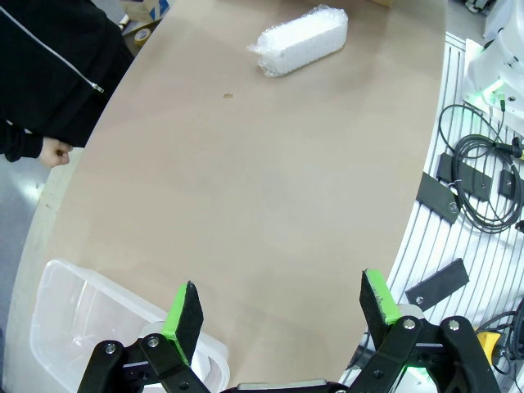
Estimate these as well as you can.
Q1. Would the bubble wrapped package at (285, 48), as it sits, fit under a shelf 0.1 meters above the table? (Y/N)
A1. Y

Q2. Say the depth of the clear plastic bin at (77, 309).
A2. approximately 0.452 meters

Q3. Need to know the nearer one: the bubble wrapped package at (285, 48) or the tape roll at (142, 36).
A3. the bubble wrapped package

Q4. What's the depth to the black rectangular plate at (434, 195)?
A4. approximately 0.559 meters

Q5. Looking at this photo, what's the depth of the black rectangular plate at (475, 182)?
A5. approximately 0.552 meters

